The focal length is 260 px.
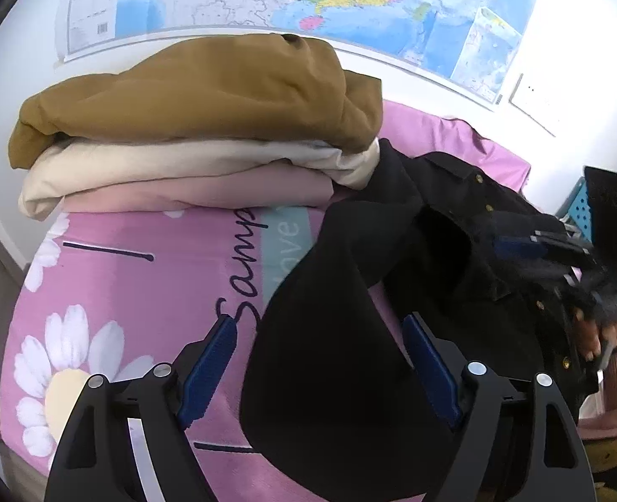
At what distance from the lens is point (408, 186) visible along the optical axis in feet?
0.929

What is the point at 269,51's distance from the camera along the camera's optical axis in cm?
19.6

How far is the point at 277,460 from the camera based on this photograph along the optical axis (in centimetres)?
12.6

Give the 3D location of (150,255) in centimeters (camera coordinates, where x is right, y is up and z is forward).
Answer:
(-14.2, -0.4, 20.4)

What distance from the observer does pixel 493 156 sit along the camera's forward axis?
49.0 cm

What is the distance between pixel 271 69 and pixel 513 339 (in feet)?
1.170

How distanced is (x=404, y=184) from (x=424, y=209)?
0.214 ft

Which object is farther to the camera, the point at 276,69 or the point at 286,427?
the point at 276,69

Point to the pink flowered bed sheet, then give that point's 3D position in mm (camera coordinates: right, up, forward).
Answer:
[122,297], at (-154, -38, 174)

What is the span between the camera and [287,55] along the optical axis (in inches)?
7.87

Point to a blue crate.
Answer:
[580,198]

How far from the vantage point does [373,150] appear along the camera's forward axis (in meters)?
0.293

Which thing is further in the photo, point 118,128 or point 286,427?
point 118,128

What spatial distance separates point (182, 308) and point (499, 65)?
667mm

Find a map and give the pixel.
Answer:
[319, 7]

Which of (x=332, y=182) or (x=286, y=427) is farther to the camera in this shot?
(x=332, y=182)

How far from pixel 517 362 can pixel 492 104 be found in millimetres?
530

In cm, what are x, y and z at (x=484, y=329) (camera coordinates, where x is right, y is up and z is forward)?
(17.1, -7.7, 20.6)

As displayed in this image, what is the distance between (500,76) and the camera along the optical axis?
0.345 meters

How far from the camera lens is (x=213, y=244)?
0.227 metres
